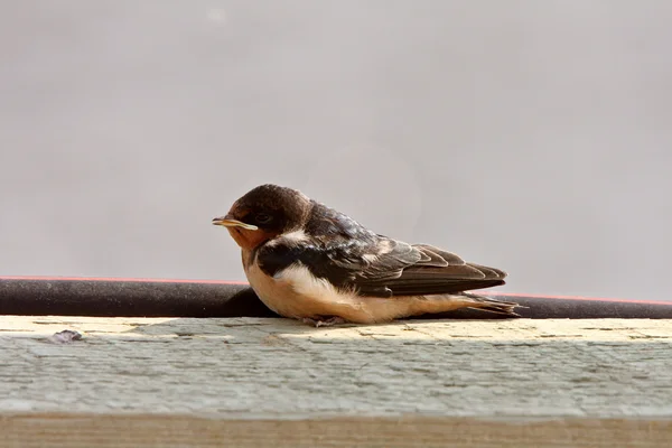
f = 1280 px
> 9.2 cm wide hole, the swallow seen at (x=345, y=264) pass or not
yes
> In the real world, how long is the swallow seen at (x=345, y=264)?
13.0 cm
